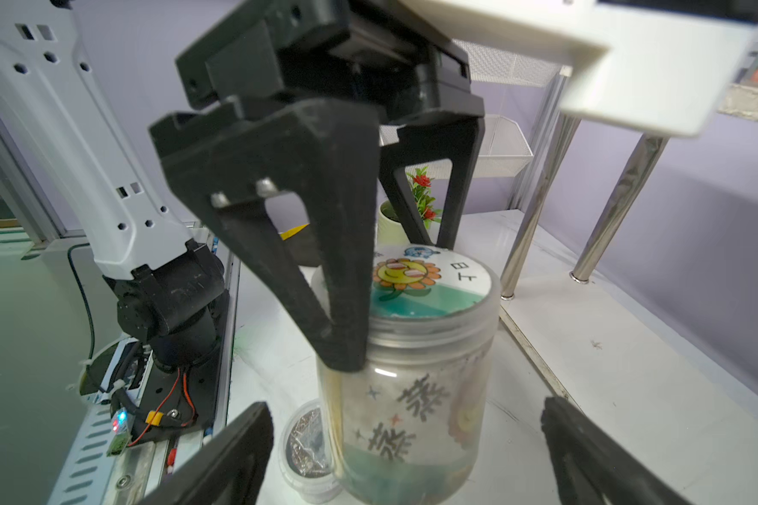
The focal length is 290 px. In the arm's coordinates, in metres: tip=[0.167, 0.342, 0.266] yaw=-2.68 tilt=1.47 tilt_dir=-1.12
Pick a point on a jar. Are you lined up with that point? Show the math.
Jar: pixel (403, 410)
Going straight down, the gripper lands at: (401, 441)
Offset right in the image ≈ 0.000 m
Offset up in the image ≈ 0.004 m
Image right, in the arm's axes = (cos(yaw), sin(yaw)) = (cos(-2.68), sin(-2.68)) = (-0.895, -0.445)
Image up, in the arm's axes = (-sin(yaw), cos(yaw)) = (0.445, -0.895)
Move = offset right × image right + offset up × image up = 0.000 × (-0.895, -0.445) + 0.004 × (0.445, -0.895) = (0.002, -0.004) m
Target = tip + move = (0.167, 0.342) + (0.002, -0.004) = (0.169, 0.338) m
Distance to move = √(0.002² + (-0.004)²) = 0.004 m
Lined up (within 0.02 m)? 0.004 < 0.02, so yes
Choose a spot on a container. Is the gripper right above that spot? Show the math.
Container: pixel (301, 453)
Going straight down, the gripper lands at: (401, 441)
Offset right in the image ≈ -0.069 m
Offset up in the image ≈ 0.066 m (as if seen from straight overhead; perspective puts the point's pixel below the landing spot)
Image right, in the arm's axes = (cos(yaw), sin(yaw)) = (cos(-2.68), sin(-2.68)) = (-0.895, -0.445)
Image up, in the arm's axes = (-sin(yaw), cos(yaw)) = (0.445, -0.895)
Move = offset right × image right + offset up × image up = -0.069 × (-0.895, -0.445) + 0.066 × (0.445, -0.895) = (0.091, -0.028) m
Target = tip + move = (0.167, 0.342) + (0.091, -0.028) = (0.258, 0.314) m
Distance to move = √(0.091² + (-0.028)²) = 0.095 m
Lined up (within 0.02 m)? 0.095 ≥ 0.02, so no
